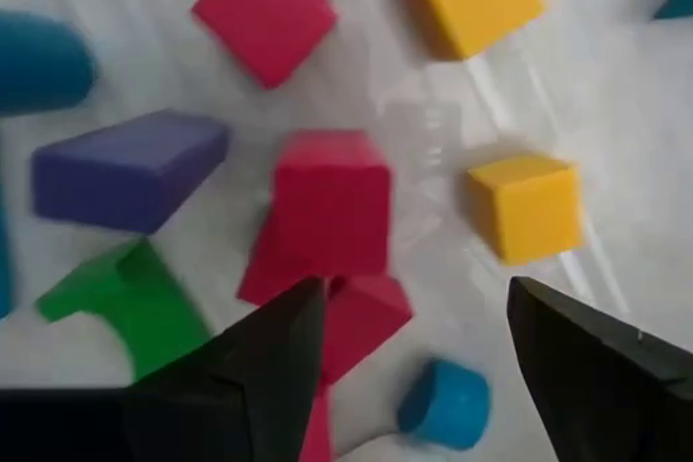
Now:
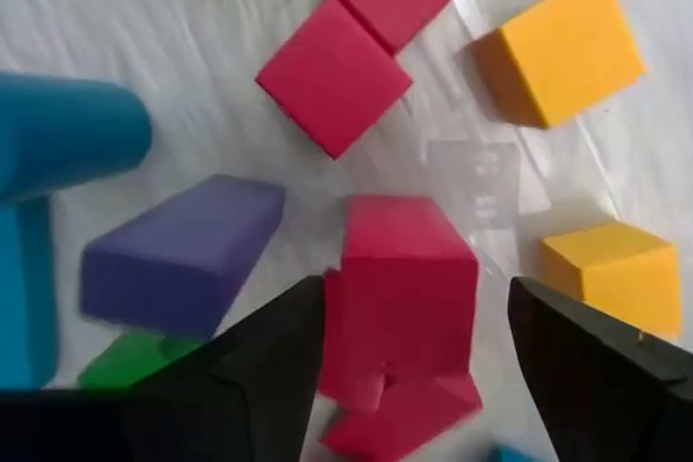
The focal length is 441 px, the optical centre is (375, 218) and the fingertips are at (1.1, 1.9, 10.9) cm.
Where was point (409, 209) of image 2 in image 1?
[341, 137]
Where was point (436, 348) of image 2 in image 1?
[361, 247]
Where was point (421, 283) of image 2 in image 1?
[344, 191]
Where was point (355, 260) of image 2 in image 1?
[284, 172]
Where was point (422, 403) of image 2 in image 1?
[362, 314]
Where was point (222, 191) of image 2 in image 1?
[167, 120]
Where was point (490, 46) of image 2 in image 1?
out of view
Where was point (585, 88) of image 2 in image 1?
[495, 21]
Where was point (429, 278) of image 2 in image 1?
[351, 186]
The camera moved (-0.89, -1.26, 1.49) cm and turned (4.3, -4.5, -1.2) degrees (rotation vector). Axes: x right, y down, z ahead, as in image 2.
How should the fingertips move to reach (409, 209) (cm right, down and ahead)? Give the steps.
Same point in image 1: (341, 137)
Lens distortion: small
Without the rotation = (341, 137) rotated by (-4.3, 4.5, 1.2) degrees = (377, 171)
Disparity in y = 171 − 209 = -38 px
Pixels from centre = 171 − 218 = -47 px
Depth = (focal length × move down − pixels from centre × move ahead) ÷ disparity = (441 × (-1.26) − (-47) × 1.49) ÷ (-38) = (-555.66 − (-70.03)) ÷ (-38) = -485.63 ÷ (-38) = 12.8 cm
Right of the camera = (x − centre x) × depth ÷ focal length = (409 − 375) × 12.8 ÷ 441 = 1.0 cm
Down from the camera = (y − centre y) × depth ÷ focal length = (209 − 218) × 12.8 ÷ 441 = -0.3 cm
From the fingertips = (right, down, depth) − fingertips = (1.0, -0.3, 12.8) − (1.1, 1.9, 10.9) = (-0.1, -2.2, 1.9) cm
Between the fingers? no
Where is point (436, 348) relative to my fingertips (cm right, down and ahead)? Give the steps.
Same point in image 1: (361, 247)
Lens distortion: small
Without the rotation = (361, 247) rotated by (-4.3, 4.5, 1.2) degrees = (395, 281)
Disparity in y = 281 − 348 = -67 px
Pixels from centre = 281 − 218 = 63 px
Depth = (focal length × move down − pixels from centre × move ahead) ÷ disparity = (441 × (-1.26) − 63 × 1.49) ÷ (-67) = (-555.66 − 93.87) ÷ (-67) = -649.53 ÷ (-67) = 9.7 cm
Right of the camera = (x − centre x) × depth ÷ focal length = (436 − 375) × 9.7 ÷ 441 = 1.3 cm
Down from the camera = (y − centre y) × depth ÷ focal length = (348 − 218) × 9.7 ÷ 441 = 2.9 cm
From the fingertips = (right, down, depth) − fingertips = (1.3, 2.9, 9.7) − (1.1, 1.9, 10.9) = (0.2, 1.0, -1.2) cm
Between the fingers? yes
